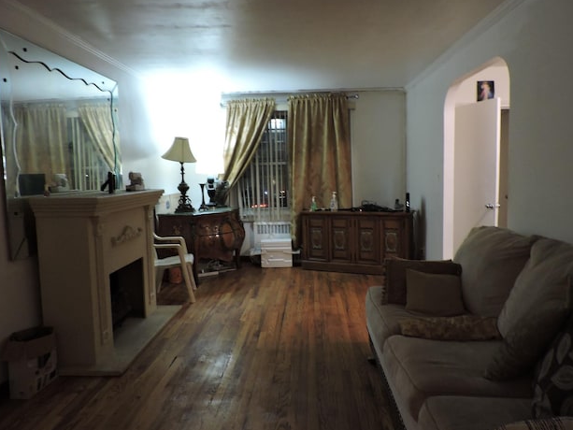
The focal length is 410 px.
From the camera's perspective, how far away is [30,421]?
2164mm

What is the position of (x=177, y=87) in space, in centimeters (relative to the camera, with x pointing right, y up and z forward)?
(-135, 158, 503)

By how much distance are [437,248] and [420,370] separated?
9.60 ft

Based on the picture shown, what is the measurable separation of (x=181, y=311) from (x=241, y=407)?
5.85ft

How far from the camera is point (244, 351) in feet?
9.70

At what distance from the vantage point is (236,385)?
8.18 feet

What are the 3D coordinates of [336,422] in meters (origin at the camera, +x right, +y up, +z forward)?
(0.26, -1.06, 2.09)

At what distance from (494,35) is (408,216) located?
7.78ft

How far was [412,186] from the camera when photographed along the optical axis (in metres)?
5.37

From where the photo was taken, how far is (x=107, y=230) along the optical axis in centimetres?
288

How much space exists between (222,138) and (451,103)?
3.03 m

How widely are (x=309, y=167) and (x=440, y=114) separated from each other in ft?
6.53

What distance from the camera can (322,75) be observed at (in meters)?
4.64

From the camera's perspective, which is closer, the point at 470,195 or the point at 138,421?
the point at 138,421

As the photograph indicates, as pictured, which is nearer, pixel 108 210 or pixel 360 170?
pixel 108 210

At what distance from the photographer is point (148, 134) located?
15.4 ft

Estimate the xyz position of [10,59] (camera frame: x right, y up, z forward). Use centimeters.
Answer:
(-166, 94, 246)

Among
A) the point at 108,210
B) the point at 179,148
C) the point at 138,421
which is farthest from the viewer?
the point at 179,148

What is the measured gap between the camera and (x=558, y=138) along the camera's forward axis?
2206 millimetres

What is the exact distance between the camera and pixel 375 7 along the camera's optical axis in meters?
2.69

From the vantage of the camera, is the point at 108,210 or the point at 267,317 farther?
the point at 267,317

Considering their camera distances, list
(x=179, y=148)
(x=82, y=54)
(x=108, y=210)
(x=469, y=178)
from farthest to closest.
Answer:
(x=179, y=148), (x=469, y=178), (x=82, y=54), (x=108, y=210)

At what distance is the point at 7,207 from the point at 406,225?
3.98m
